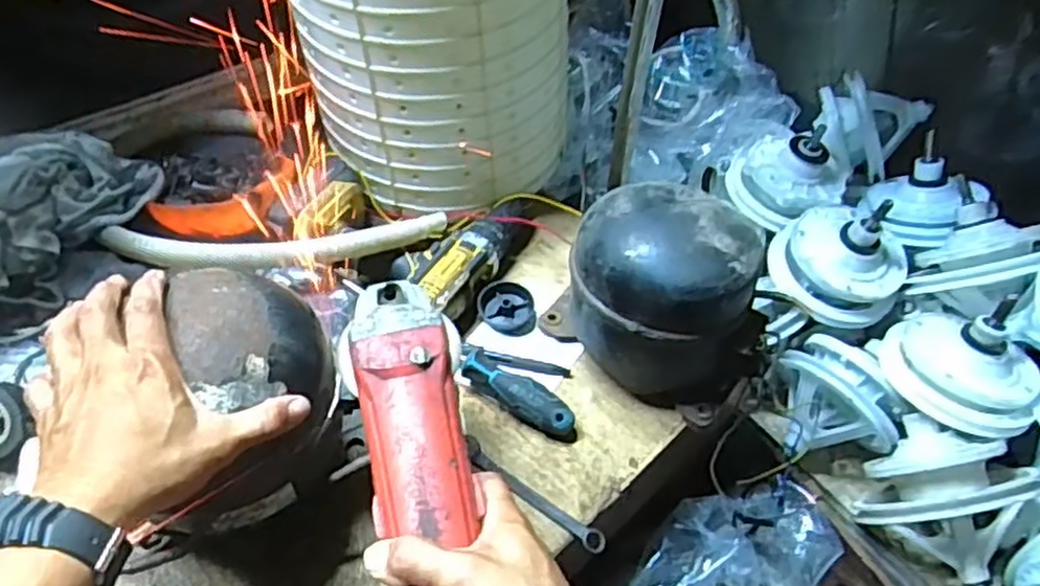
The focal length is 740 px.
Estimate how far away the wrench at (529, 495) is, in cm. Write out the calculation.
Edges: (466, 446), (603, 548)
Actual size across the view ≈ 14.3 cm
Size in the image = √((603 − 466)² + (548 − 446)²) = 171 px
Distance = focal length × actual size ÷ size in the image = 740 × 14.3 ÷ 171 = 61.9 cm
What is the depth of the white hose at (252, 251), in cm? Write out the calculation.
Edges: (100, 243), (446, 227)
Actual size across the view ≈ 32.6 cm
Size in the image = √((446 − 100)² + (243 − 227)²) = 346 px
Distance = focal length × actual size ÷ size in the image = 740 × 32.6 ÷ 346 = 69.7 cm
